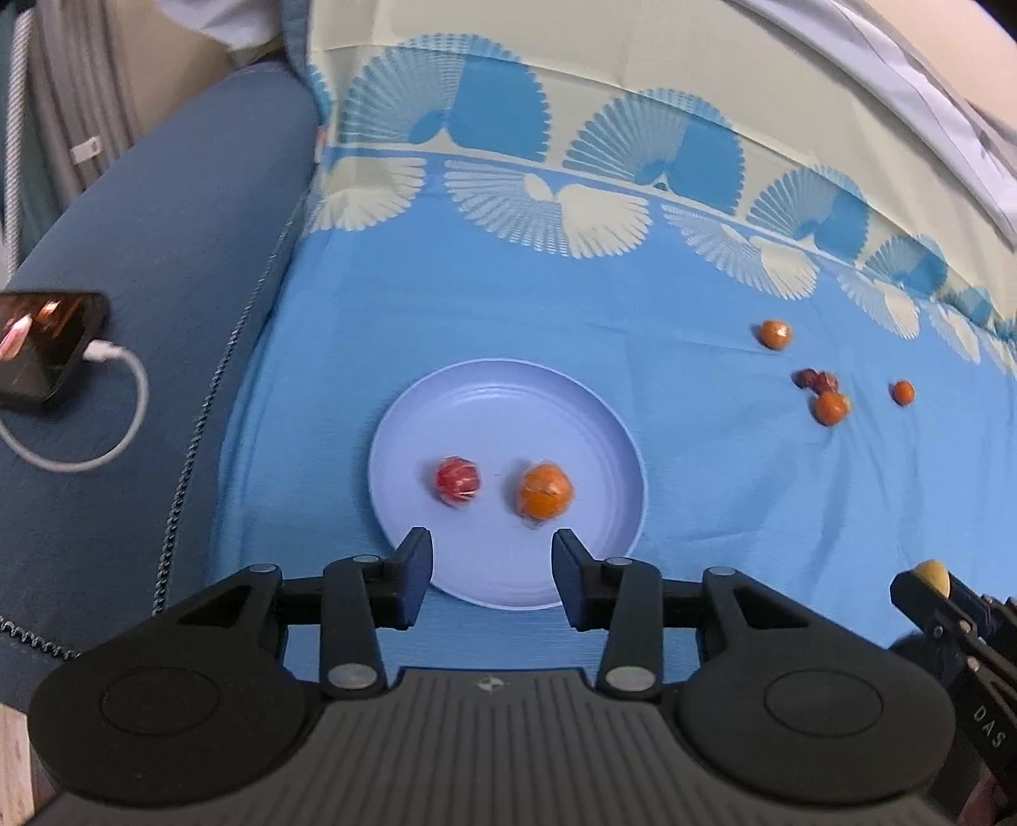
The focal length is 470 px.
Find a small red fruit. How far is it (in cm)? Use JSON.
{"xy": [457, 477], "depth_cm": 31.7}
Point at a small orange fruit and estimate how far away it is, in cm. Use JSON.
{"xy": [545, 492], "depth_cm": 31.7}
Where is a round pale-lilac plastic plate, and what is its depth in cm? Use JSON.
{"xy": [503, 414], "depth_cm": 37.6}
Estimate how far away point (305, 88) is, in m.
0.440
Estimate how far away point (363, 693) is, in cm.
5.6
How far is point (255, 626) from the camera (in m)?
0.069
